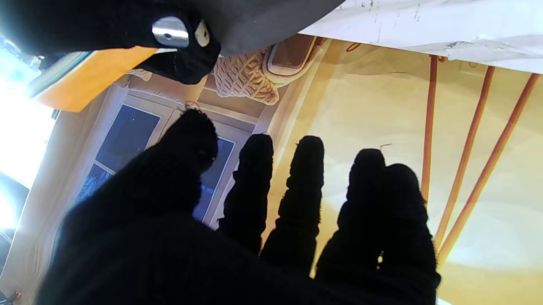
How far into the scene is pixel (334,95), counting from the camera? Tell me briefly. It's 515 millimetres away.
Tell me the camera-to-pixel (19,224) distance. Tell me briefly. Estimated at 829 millimetres.
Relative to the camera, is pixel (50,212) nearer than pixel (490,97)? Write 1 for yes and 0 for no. 0
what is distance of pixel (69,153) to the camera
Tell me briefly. About 827 millimetres from the camera.
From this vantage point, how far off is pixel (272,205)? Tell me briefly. About 509 millimetres from the camera.
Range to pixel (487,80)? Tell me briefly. Approximately 424 millimetres.
